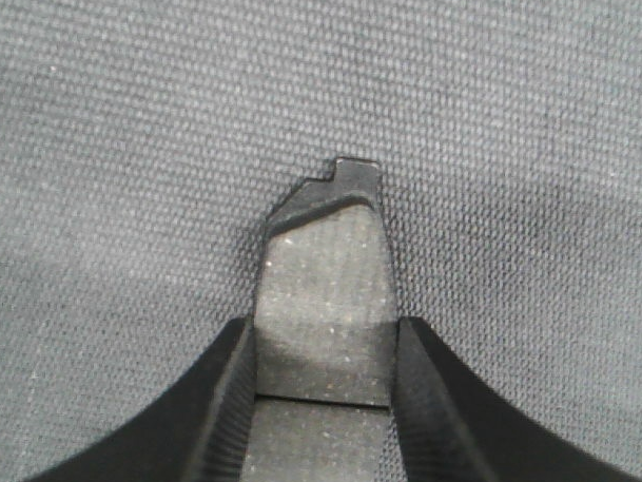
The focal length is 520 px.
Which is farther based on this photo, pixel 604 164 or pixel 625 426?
pixel 625 426

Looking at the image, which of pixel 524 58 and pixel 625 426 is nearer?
pixel 524 58

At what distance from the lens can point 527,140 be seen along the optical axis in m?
0.12

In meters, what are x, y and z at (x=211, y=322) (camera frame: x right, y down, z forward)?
(-0.029, 0.021, 0.138)

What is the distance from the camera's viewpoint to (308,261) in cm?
11.2

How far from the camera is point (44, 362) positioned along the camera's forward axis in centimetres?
14.0

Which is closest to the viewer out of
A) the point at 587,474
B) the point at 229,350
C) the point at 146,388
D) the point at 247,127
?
the point at 587,474

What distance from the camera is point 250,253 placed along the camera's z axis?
0.13m

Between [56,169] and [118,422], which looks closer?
[56,169]

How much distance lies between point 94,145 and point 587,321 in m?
0.13

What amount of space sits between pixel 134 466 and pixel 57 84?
88 mm

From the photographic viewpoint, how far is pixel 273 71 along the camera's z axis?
11.7 cm

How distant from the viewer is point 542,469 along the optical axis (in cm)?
6.5

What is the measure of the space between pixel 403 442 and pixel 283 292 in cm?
4.0

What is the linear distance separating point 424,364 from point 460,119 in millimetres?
60

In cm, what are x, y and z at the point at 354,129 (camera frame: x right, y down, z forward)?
(0.8, -2.6, 12.2)

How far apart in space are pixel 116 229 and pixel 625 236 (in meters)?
0.13

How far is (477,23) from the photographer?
116 millimetres

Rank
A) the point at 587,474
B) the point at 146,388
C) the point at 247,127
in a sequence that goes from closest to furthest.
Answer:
the point at 587,474 < the point at 247,127 < the point at 146,388

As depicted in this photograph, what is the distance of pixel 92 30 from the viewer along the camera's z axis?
11.3 centimetres

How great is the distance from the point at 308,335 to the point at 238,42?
0.07 metres

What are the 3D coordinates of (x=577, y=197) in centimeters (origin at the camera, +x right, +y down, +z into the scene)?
(6.4, -1.1, 13.0)

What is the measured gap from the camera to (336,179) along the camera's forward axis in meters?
0.12
